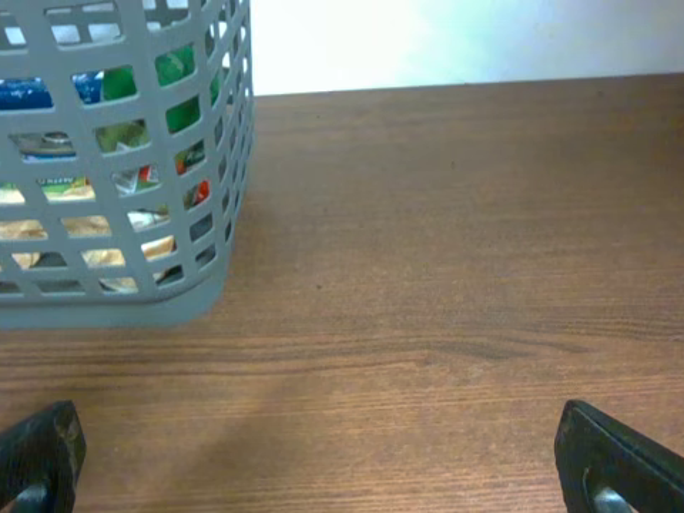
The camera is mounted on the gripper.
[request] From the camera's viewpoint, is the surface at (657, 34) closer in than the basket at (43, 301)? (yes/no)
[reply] no
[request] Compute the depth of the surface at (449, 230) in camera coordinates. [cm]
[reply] 37.8 centimeters
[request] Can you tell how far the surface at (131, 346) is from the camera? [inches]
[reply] 11.4 inches
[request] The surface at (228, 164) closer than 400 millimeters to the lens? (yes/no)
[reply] yes
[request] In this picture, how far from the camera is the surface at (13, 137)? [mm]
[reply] 192 millimeters
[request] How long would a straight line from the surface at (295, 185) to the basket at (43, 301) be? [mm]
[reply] 227 millimeters
